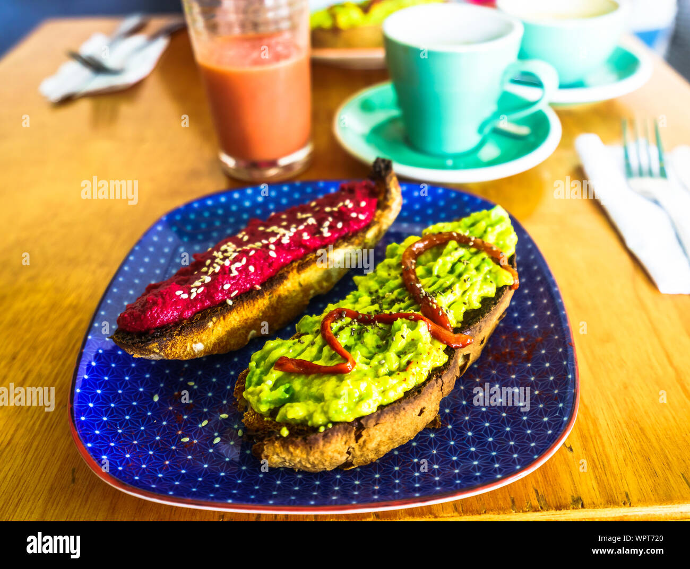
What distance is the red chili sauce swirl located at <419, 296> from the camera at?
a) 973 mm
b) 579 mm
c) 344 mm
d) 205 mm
c
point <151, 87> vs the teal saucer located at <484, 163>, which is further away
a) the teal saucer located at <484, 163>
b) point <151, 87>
b
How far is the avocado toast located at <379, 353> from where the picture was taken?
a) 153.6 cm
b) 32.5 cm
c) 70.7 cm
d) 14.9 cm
b
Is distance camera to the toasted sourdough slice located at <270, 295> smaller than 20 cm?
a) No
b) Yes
a
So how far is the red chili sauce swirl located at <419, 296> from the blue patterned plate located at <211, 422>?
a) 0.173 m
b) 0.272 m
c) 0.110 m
c
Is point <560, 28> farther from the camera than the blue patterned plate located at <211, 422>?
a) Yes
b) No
a
